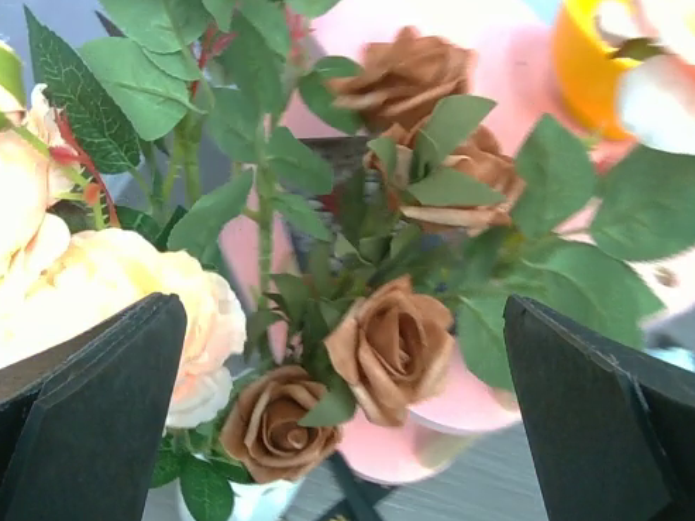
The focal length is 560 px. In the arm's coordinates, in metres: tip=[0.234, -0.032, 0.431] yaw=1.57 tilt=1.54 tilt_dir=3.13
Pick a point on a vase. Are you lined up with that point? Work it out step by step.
Vase: pixel (261, 504)
Where the gripper would land, going straight down: (290, 421)
Offset right in the image ~ 0.005 m (measured parallel to the ground, though from here the point appears left of the landing spot)
Offset up in the image ~ -0.002 m
Image right, in the arm's axes = (cos(yaw), sin(yaw)) = (cos(1.57), sin(1.57)) = (0.001, 1.000)
Image up, in the arm's axes = (-sin(yaw), cos(yaw)) = (-1.000, 0.001)
Move = offset right * image right + offset up * image up = 0.005 * (0.001, 1.000) + (-0.002) * (-1.000, 0.001) = (0.002, 0.005) m
Goal = tip + move = (0.234, -0.032) + (0.002, 0.005) = (0.236, -0.027) m
Length of the move = sqrt(0.002**2 + 0.005**2) = 0.005 m
Lined up (within 0.02 m)? 0.005 < 0.02, so yes
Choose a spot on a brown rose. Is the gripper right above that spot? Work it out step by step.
Brown rose: pixel (389, 346)
Where the gripper would land, going straight down: (290, 421)
Offset right in the image ~ 0.028 m
Offset up in the image ~ 0.015 m
Image right, in the arm's axes = (cos(yaw), sin(yaw)) = (cos(1.57), sin(1.57)) = (0.001, 1.000)
Image up, in the arm's axes = (-sin(yaw), cos(yaw)) = (-1.000, 0.001)
Move = offset right * image right + offset up * image up = 0.028 * (0.001, 1.000) + 0.015 * (-1.000, 0.001) = (-0.015, 0.028) m
Goal = tip + move = (0.234, -0.032) + (-0.015, 0.028) = (0.219, -0.004) m
Length of the move = sqrt((-0.015)**2 + 0.028**2) = 0.032 m
Lined up (within 0.02 m)? 0.032 >= 0.02, so no
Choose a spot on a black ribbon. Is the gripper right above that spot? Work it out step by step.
Black ribbon: pixel (355, 511)
Where the gripper would land, going straight down: (290, 421)
Offset right in the image ~ 0.113 m
Offset up in the image ~ 0.038 m (measured parallel to the ground, though from here the point appears below the landing spot)
Image right, in the arm's axes = (cos(yaw), sin(yaw)) = (cos(1.57), sin(1.57)) = (0.001, 1.000)
Image up, in the arm's axes = (-sin(yaw), cos(yaw)) = (-1.000, 0.001)
Move = offset right * image right + offset up * image up = 0.113 * (0.001, 1.000) + 0.038 * (-1.000, 0.001) = (-0.038, 0.113) m
Goal = tip + move = (0.234, -0.032) + (-0.038, 0.113) = (0.196, 0.081) m
Length of the move = sqrt((-0.038)**2 + 0.113**2) = 0.119 m
Lined up (within 0.02 m)? 0.119 >= 0.02, so no
